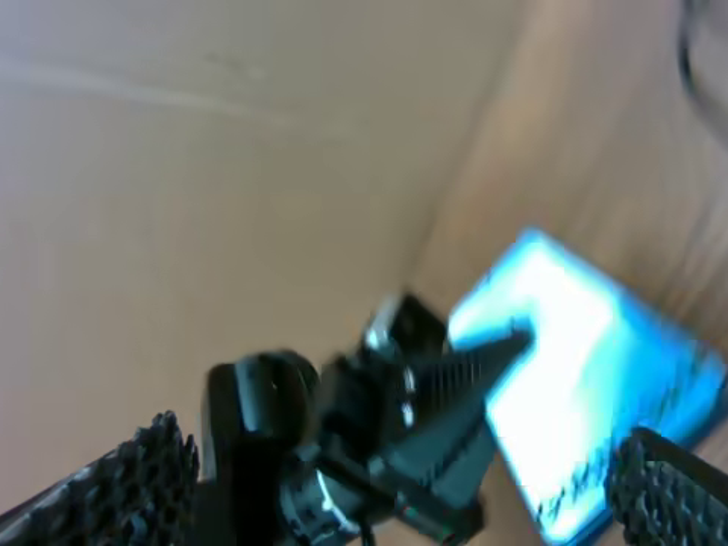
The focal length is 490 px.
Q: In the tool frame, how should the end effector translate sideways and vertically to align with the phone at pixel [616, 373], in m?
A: right by 0.073 m / down by 0.036 m
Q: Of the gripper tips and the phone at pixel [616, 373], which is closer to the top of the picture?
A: the phone at pixel [616, 373]
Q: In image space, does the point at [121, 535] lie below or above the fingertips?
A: below
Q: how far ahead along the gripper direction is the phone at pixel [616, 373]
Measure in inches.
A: ~2.9 in
